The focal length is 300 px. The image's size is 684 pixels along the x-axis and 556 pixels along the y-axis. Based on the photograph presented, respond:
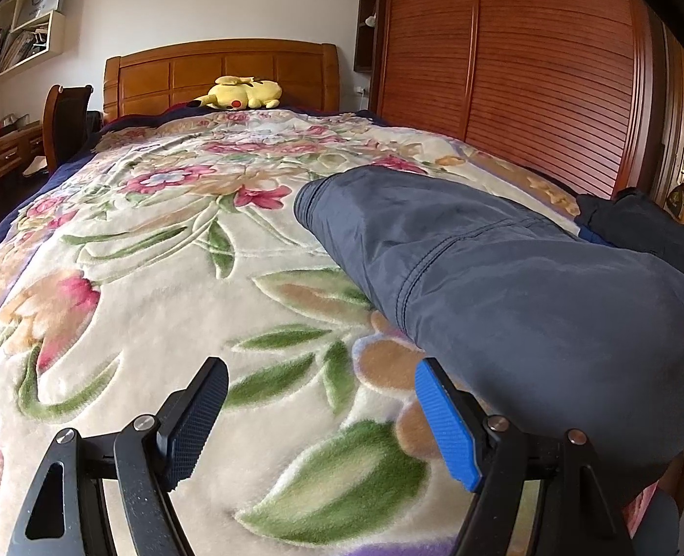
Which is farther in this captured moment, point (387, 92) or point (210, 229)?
point (387, 92)

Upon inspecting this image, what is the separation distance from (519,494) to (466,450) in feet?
0.072

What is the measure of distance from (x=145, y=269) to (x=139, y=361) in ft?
0.402

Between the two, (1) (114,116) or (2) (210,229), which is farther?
(1) (114,116)

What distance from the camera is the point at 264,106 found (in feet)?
4.373

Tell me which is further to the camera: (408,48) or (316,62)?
(316,62)

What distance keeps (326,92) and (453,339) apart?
189.6cm

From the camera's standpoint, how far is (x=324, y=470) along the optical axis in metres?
0.130

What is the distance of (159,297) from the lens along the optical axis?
8.85 inches

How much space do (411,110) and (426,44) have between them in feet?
1.201

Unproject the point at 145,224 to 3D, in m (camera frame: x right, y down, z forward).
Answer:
(-0.260, -0.073, 0.335)

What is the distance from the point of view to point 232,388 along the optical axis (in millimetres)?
167

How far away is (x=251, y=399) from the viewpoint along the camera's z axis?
6.40 inches

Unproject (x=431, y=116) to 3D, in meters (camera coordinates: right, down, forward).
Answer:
(0.416, -0.733, 1.191)

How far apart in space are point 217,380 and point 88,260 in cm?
29.7

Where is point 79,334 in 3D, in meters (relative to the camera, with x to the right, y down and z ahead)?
(-0.210, 0.044, 0.172)

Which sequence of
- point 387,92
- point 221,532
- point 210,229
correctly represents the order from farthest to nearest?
point 387,92 → point 210,229 → point 221,532

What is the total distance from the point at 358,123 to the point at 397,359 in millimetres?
1330

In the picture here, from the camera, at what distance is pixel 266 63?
138.8 cm

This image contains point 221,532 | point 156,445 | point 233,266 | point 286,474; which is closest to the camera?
point 156,445

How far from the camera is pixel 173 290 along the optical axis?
0.771 feet

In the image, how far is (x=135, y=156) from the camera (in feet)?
2.217

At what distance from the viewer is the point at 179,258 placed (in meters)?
0.277
